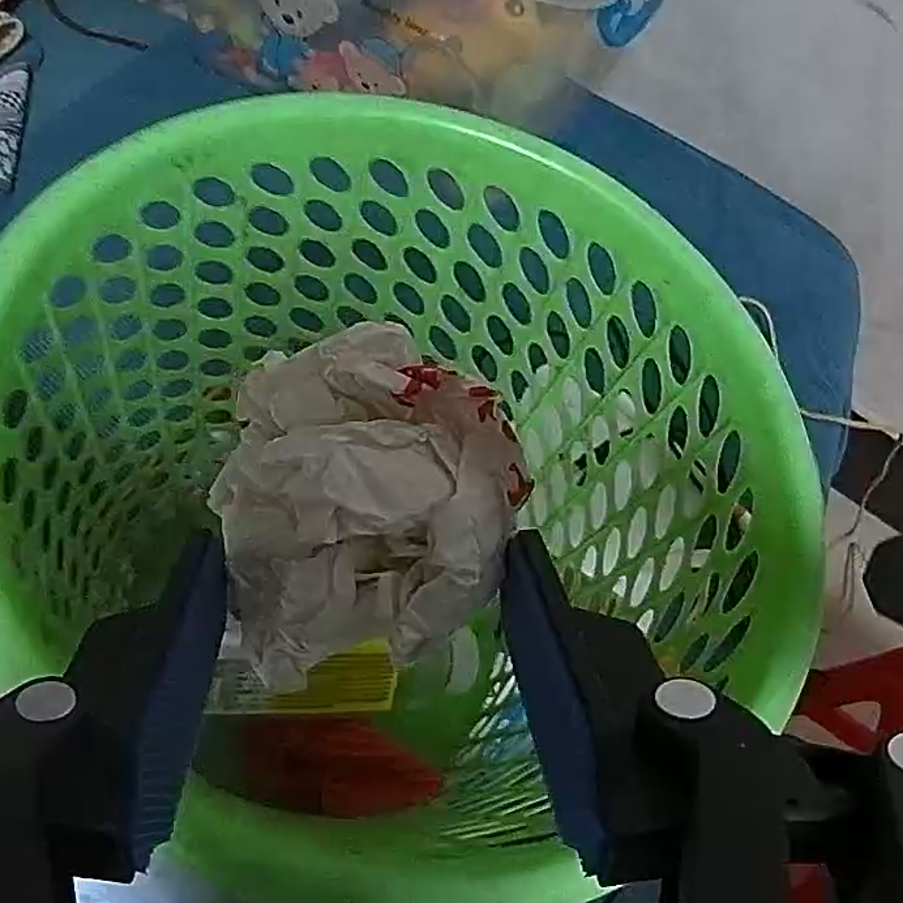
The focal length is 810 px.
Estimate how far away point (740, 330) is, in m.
0.261
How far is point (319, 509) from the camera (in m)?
0.114
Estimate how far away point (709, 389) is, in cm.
27.1
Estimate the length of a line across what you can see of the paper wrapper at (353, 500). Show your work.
Physical span ≈ 4.7 cm
Opposite edges: (224, 531), (522, 461)
Span in pixels = √((522 − 224)² + (531 − 461)²) = 306 px
